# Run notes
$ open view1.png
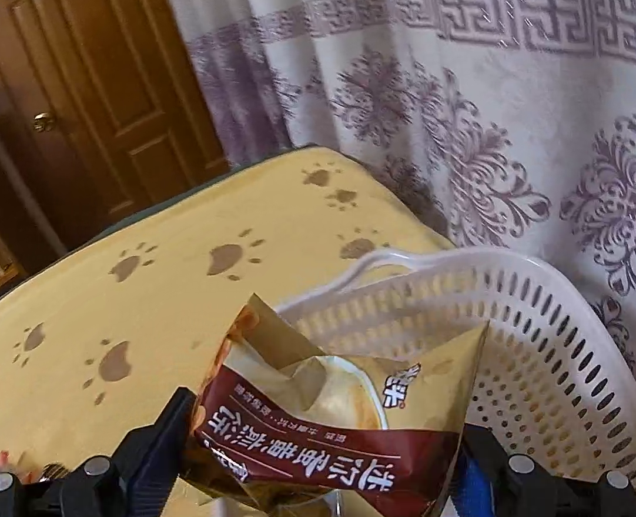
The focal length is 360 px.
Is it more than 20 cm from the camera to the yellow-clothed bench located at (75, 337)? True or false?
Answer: true
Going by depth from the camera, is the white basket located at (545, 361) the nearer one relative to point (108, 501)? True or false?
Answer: false
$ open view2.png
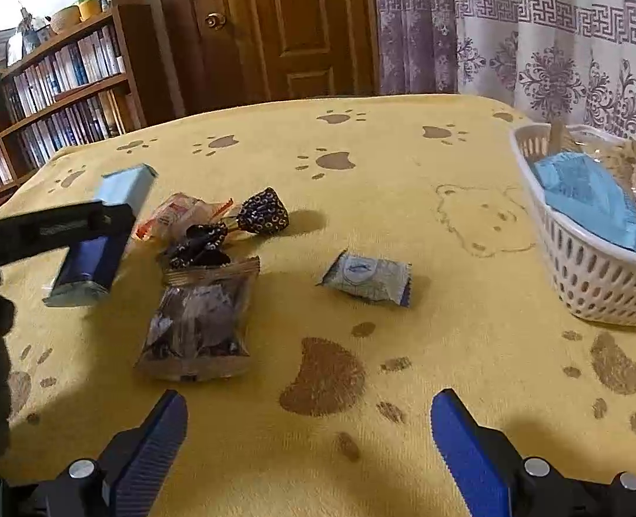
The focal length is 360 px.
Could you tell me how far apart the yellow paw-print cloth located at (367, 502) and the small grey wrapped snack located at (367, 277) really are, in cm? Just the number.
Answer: 11.4
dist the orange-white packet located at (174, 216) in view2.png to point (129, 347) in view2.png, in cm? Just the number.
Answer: 10.7
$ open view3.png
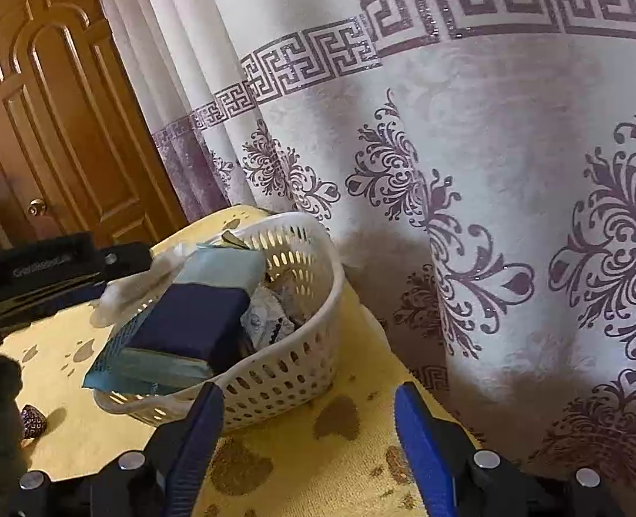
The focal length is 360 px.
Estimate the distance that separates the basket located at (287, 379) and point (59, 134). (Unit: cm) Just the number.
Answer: 144.8
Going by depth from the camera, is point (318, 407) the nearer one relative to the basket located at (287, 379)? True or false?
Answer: false
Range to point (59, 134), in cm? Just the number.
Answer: 107.9
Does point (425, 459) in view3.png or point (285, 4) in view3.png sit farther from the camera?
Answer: point (285, 4) in view3.png
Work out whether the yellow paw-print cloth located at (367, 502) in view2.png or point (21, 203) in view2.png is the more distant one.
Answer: point (21, 203) in view2.png
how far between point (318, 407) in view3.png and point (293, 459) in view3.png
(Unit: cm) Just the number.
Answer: 3.5
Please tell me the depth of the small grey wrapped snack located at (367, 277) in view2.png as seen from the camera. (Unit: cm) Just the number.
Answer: 19.4
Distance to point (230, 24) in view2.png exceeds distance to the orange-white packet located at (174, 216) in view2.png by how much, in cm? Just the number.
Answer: 87.1
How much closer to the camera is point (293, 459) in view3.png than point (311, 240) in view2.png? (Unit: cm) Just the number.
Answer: 7.4
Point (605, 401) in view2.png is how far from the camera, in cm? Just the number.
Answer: 12.9
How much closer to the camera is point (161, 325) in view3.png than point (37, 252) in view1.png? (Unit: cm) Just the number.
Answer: 87.5
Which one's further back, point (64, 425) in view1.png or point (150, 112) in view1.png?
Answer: point (150, 112) in view1.png
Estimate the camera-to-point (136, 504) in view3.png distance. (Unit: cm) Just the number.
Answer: 5.9
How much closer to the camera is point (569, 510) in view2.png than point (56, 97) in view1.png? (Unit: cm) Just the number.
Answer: 86.0
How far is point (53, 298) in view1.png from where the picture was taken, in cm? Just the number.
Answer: 36.6
